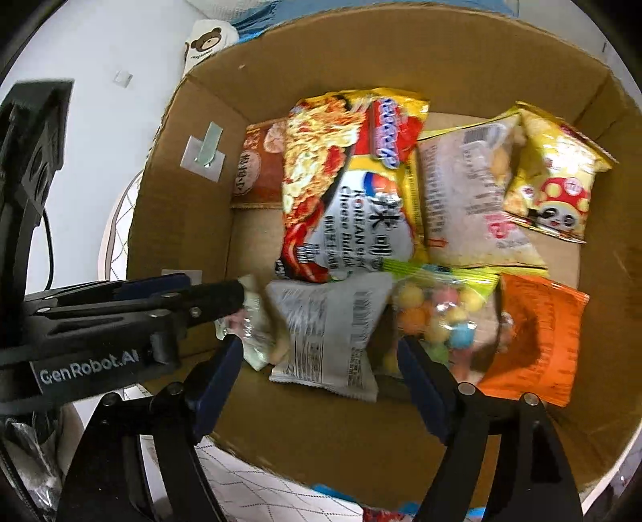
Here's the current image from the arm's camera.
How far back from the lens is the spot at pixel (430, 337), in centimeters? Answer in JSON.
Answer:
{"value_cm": 14.1}
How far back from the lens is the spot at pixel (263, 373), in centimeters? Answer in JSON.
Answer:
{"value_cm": 19.0}
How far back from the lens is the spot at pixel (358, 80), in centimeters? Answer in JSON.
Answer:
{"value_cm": 14.5}
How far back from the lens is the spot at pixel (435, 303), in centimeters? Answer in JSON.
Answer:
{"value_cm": 14.3}
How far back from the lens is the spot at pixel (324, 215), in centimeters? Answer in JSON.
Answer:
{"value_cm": 16.0}
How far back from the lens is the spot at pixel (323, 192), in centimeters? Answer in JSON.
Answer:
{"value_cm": 15.8}
